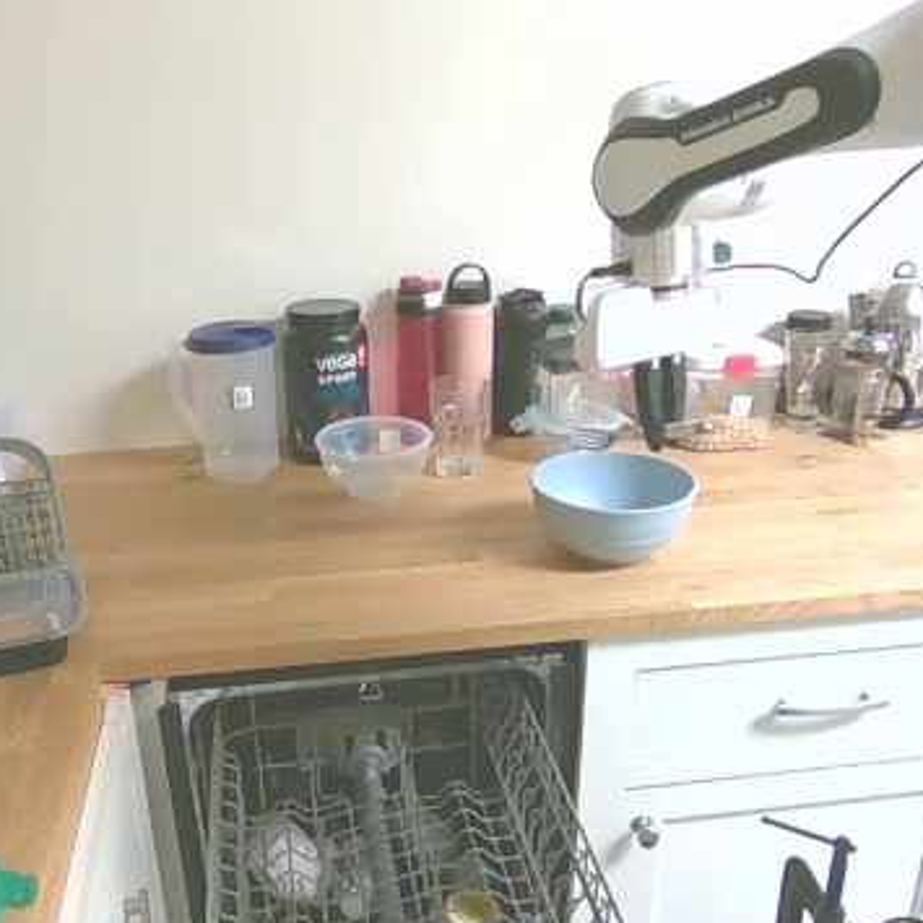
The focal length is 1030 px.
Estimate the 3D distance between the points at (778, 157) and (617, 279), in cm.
24.7
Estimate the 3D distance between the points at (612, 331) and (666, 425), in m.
0.14
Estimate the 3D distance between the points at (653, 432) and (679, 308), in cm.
13.0
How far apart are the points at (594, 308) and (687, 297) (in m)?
0.12
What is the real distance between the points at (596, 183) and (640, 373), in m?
0.23
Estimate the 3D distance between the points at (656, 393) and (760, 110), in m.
0.34
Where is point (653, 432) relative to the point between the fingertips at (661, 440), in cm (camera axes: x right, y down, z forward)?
-1.1, -0.8, -0.9
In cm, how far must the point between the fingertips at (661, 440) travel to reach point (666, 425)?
1.8
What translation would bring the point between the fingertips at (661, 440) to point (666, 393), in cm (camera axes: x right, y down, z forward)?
-0.1, -4.8, -1.8
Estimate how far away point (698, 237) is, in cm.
99.9
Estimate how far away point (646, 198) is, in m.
0.86
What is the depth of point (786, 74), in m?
0.75
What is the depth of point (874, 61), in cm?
71.1
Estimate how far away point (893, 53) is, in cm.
70.5
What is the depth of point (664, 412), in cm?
106.0
